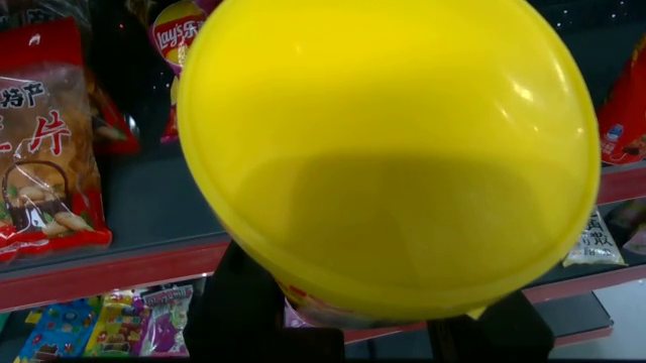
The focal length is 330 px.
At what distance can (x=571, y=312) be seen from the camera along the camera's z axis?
41.56 inches

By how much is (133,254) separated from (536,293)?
781mm

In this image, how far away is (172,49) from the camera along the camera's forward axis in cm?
40.4

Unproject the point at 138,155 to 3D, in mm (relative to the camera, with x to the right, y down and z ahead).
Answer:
(-254, -42, 454)

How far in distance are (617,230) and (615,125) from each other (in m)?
0.566

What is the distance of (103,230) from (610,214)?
3.336ft

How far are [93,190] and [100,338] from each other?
465 millimetres

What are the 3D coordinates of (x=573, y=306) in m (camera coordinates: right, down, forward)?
(0.814, 0.388, 1.065)

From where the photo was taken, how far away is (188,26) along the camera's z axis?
397 millimetres

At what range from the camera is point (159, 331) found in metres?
0.675

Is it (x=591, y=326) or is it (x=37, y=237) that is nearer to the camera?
(x=37, y=237)

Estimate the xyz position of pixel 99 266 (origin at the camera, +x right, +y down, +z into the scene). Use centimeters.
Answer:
(-24.0, 8.7, 35.4)

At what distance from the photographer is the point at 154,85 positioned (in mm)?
513

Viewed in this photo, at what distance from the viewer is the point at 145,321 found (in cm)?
69.0

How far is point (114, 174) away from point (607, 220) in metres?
1.024

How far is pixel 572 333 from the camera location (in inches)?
40.30

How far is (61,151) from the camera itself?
1.202ft

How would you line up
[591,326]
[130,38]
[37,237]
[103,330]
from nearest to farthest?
[37,237] < [130,38] < [103,330] < [591,326]

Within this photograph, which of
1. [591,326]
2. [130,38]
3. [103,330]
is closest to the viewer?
[130,38]

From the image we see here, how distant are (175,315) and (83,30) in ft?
1.774

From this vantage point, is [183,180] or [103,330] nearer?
[183,180]

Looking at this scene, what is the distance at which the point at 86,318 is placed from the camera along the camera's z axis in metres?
0.706

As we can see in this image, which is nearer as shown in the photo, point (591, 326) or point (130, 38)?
point (130, 38)
